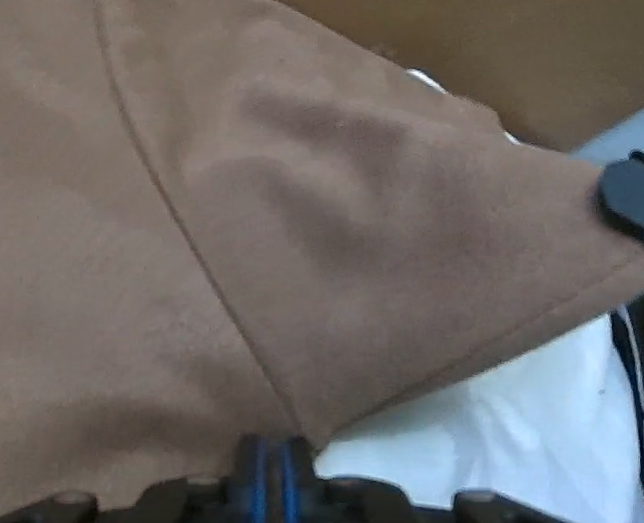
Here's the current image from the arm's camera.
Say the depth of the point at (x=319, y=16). ~29.7 centimeters.
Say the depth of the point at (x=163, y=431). ~13.2 centimeters.
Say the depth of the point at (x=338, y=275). ~15.9 centimeters.
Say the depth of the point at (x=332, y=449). ~16.6 centimeters.
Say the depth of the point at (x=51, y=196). ~14.5 centimeters.
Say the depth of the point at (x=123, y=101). ~17.4 centimeters.
